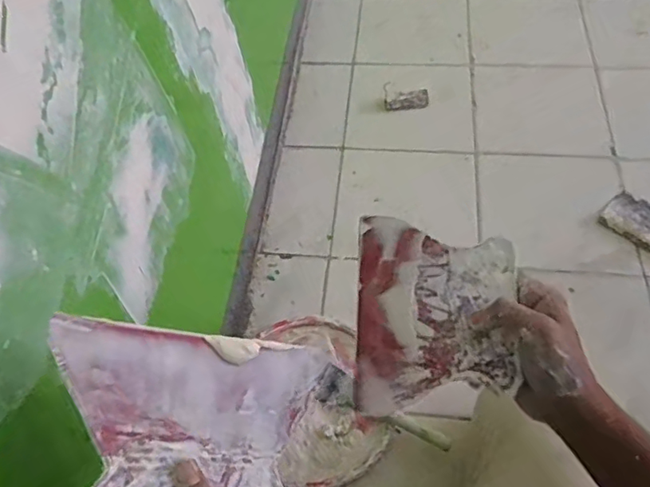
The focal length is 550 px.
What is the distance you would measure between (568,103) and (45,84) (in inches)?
52.55

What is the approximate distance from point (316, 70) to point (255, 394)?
110.1 centimetres

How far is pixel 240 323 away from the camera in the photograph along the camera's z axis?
1033mm

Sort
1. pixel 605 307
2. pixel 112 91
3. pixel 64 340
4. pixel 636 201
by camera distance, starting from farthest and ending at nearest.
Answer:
pixel 636 201
pixel 605 307
pixel 112 91
pixel 64 340

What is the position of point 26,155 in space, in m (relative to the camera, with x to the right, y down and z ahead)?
(-0.224, -0.066, 0.407)

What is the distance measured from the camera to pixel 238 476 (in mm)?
405

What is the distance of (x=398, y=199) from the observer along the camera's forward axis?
1.190m

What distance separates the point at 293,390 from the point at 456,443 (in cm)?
48.9

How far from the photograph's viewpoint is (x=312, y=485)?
2.818ft

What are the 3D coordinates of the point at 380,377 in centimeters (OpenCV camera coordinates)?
(4.5, 11.0, 45.2)

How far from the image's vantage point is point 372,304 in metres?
0.478

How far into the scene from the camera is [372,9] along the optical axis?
163.3cm

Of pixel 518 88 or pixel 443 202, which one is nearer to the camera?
pixel 443 202

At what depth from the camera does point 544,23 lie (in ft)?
4.656

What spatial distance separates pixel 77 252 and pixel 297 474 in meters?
0.558

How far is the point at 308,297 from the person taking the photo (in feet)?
3.465

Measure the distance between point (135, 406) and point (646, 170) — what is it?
113.3cm

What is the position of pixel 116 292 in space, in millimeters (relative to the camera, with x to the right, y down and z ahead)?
(-209, 49, 543)

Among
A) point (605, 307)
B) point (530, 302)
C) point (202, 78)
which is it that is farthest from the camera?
point (605, 307)

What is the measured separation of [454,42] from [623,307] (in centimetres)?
85.1

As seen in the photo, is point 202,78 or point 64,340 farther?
point 202,78

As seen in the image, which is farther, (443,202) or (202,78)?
(443,202)

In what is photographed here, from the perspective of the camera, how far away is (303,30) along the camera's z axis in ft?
5.072
